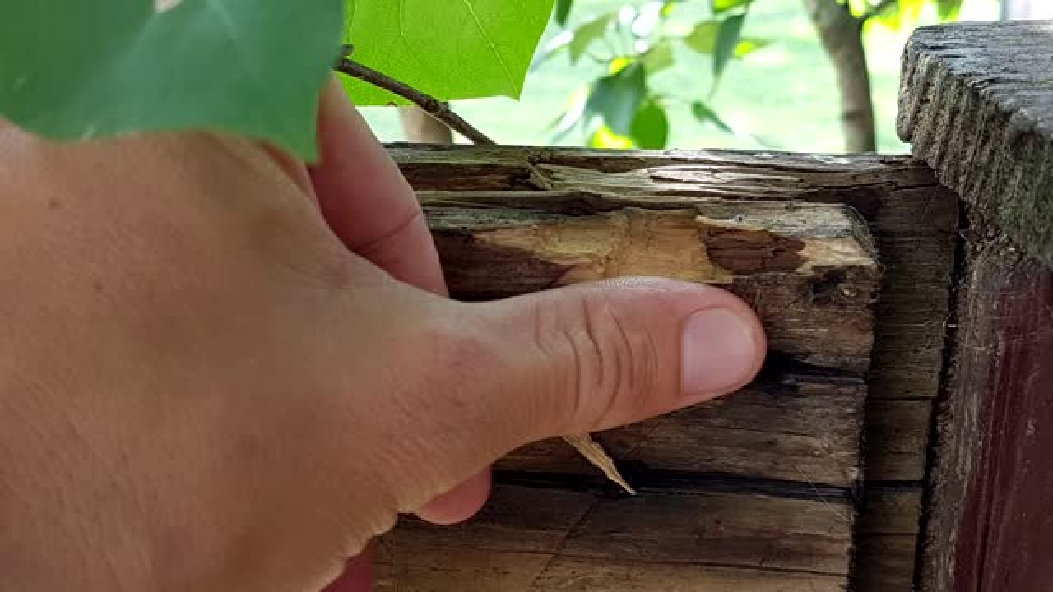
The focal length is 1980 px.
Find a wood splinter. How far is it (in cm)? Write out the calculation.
Location: (599, 459)
Opposite edges: (563, 436), (635, 494)
Size in the image = √((635 − 563)² + (494 − 436)²) = 92 px
True size ≈ 1.6 cm
Depth = focal length × true size / size in the image = 1980 × 1.6 / 92 = 34.4 cm
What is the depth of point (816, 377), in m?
0.335
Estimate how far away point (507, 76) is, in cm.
38.3
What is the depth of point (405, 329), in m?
0.293
